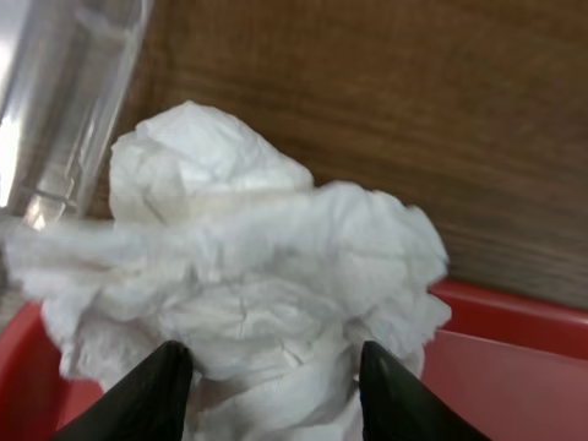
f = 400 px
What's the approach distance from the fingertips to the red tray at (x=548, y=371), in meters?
0.017 m
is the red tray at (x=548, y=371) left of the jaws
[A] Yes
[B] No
[B] No
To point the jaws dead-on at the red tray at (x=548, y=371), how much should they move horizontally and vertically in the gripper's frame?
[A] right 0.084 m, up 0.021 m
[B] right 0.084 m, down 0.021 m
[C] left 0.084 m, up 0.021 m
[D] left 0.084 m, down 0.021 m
[B] right 0.084 m, down 0.021 m
